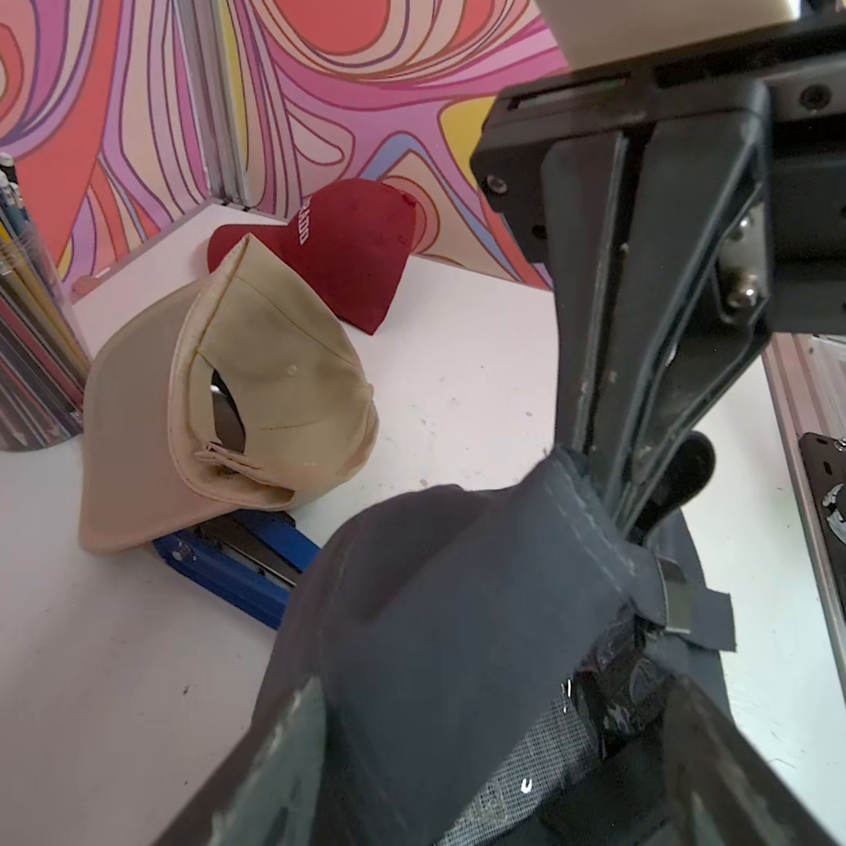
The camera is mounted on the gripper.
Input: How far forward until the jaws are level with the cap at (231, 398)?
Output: 12.4 inches.
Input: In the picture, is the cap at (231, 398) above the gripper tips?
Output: Yes.
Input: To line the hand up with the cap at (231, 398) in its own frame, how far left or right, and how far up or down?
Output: Left: 7.8 inches and down: 4.2 inches.
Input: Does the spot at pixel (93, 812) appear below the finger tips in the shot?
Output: Yes.
